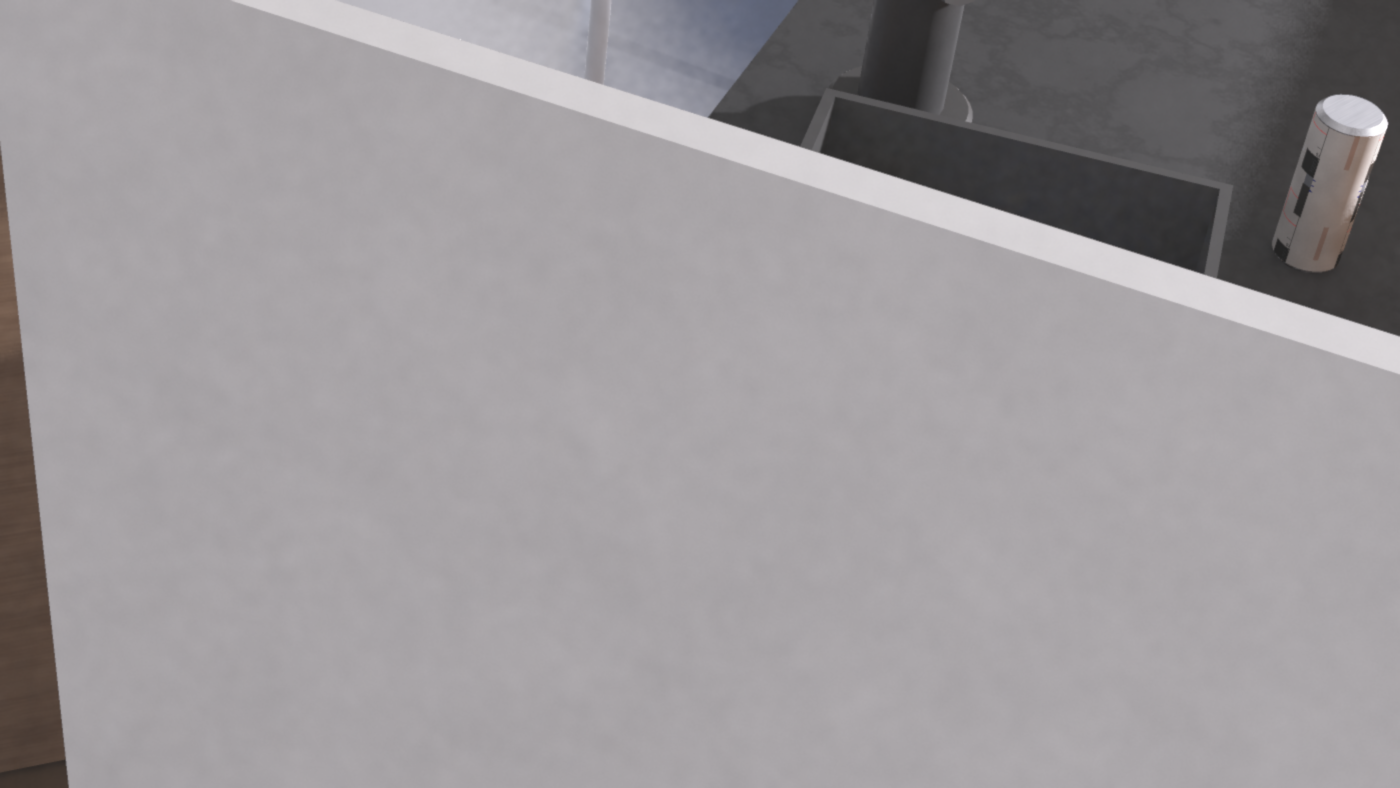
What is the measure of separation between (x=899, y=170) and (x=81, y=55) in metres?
0.92

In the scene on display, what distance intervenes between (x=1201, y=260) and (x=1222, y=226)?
42mm

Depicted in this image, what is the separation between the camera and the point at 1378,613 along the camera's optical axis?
81.0 centimetres

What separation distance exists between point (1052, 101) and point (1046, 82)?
0.094 ft

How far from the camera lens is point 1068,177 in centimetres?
169.2

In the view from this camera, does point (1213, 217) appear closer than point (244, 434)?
No

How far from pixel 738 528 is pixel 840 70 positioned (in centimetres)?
110.5

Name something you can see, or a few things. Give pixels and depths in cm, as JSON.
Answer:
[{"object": "can", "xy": [1328, 183], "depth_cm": 174.8}]

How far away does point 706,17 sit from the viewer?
352.5 centimetres

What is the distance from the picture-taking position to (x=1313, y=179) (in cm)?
175.4

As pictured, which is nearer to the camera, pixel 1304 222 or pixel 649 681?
pixel 649 681

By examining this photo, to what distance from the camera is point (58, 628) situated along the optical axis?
1.12 m

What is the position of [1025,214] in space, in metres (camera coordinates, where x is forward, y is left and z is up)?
(1.721, -0.239, 0.132)

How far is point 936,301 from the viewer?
805mm

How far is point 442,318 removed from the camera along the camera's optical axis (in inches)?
35.44

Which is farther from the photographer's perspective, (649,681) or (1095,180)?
(1095,180)

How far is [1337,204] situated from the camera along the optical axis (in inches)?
69.21

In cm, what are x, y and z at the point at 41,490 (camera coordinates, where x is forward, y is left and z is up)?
(105.9, 29.7, -4.4)
